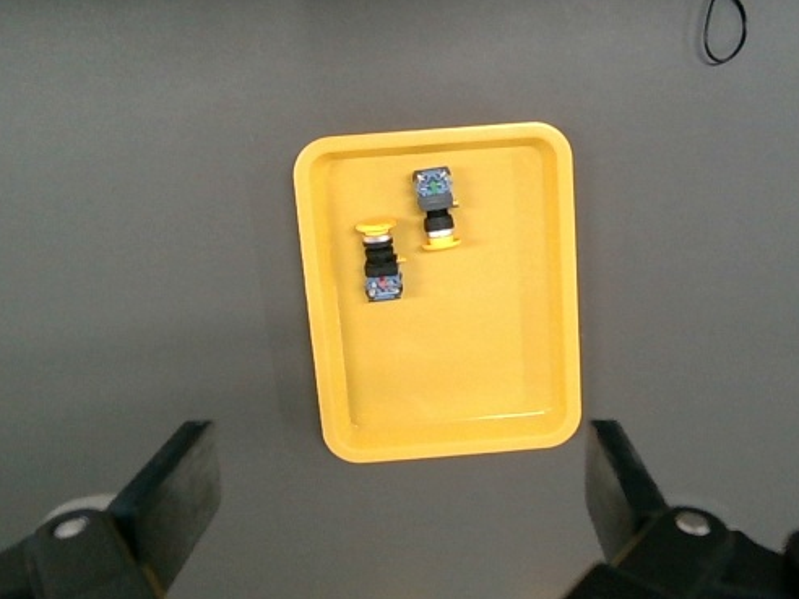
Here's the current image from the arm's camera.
the yellow tray at pixel (462, 366) how wide
=> Best guess: 26.7 cm.
